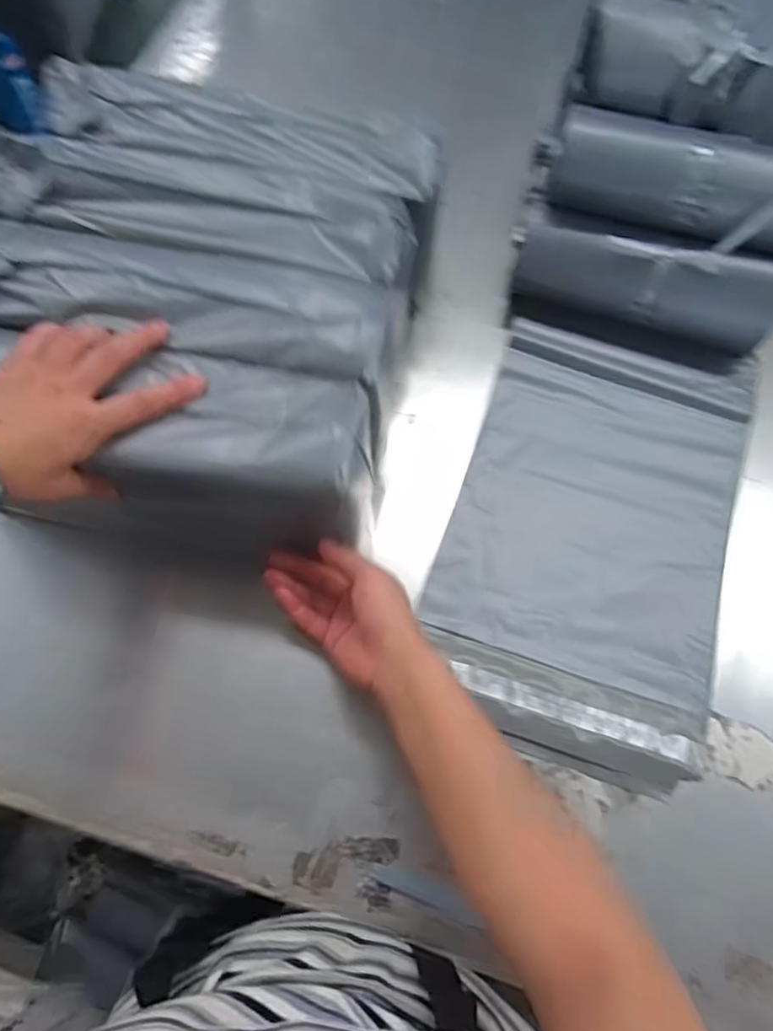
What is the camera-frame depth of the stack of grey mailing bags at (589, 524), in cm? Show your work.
Opposite edges: (623, 346), (549, 750)
Actual size parallel to the image plane: about 34.7 cm
Size in pixels = sqrt((623 - 549)^2 + (750 - 346)^2) = 411 px
Focal length: about 660 px
Distance = focal length * actual size / size in pixels = 660 * 34.7 / 411 = 55.7 cm
